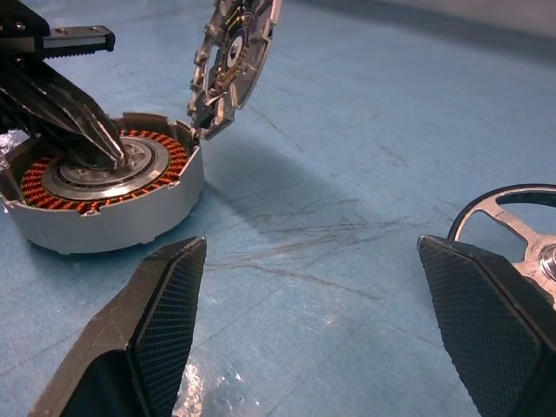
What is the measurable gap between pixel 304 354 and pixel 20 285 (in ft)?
0.427

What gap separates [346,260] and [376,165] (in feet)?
0.290

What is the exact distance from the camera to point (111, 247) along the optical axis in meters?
0.154

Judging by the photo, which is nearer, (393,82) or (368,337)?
(368,337)

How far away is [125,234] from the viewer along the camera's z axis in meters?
0.152

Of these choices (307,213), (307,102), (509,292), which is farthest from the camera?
(307,102)

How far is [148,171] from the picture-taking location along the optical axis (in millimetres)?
170

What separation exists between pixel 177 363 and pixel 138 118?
16.8cm

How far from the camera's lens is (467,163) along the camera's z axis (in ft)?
0.775

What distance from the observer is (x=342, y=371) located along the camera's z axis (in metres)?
0.128

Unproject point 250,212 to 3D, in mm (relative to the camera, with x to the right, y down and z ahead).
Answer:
(-13, 2, 192)

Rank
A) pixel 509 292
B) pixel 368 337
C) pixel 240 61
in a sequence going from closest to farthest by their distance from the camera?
1. pixel 509 292
2. pixel 368 337
3. pixel 240 61

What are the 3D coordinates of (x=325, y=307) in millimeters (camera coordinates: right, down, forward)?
(22, 43, 148)

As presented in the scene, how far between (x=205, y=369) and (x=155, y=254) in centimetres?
6.7

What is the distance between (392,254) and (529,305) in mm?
107

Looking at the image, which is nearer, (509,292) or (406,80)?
(509,292)

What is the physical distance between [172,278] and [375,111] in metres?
0.260

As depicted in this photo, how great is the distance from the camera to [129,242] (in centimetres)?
15.5

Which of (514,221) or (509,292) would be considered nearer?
(509,292)

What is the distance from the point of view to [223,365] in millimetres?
129

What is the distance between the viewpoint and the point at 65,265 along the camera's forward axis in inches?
6.37

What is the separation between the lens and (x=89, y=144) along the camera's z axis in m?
0.166

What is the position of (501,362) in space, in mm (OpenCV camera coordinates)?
(45, 30, 67)
